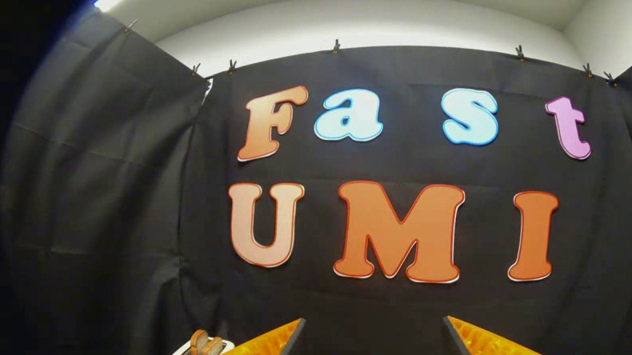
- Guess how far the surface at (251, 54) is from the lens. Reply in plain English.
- The camera is 43.6 inches from the surface at (251, 54).
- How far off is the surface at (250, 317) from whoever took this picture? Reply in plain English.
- 32.2 inches or so.
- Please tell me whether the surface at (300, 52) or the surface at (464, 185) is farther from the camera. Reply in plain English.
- The surface at (300, 52), by depth.
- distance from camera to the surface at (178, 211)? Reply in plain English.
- Roughly 39.5 inches.
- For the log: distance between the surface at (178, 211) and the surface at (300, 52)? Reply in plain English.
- ~35.3 inches
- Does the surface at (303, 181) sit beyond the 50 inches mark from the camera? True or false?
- false
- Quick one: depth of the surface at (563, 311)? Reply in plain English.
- It's 15.9 inches away.
